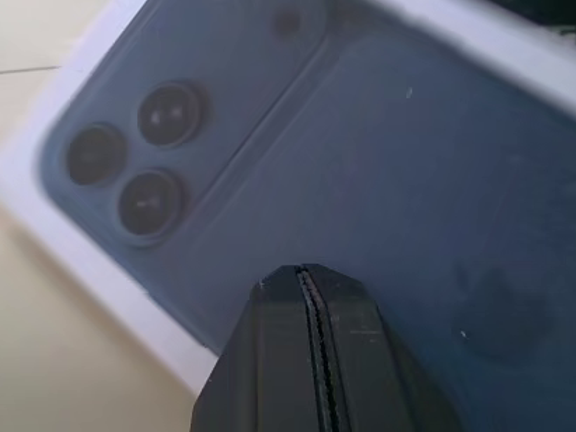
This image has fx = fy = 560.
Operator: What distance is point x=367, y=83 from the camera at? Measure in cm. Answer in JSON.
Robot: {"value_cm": 11.2}
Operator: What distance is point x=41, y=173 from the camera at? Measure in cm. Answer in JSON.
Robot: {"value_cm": 12.8}
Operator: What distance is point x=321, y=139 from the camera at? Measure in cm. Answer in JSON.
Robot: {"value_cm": 11.1}
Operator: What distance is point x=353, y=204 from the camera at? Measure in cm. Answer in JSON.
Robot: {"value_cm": 10.5}
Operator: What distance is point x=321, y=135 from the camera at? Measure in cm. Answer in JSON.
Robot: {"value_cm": 11.1}
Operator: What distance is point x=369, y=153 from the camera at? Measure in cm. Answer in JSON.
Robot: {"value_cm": 10.8}
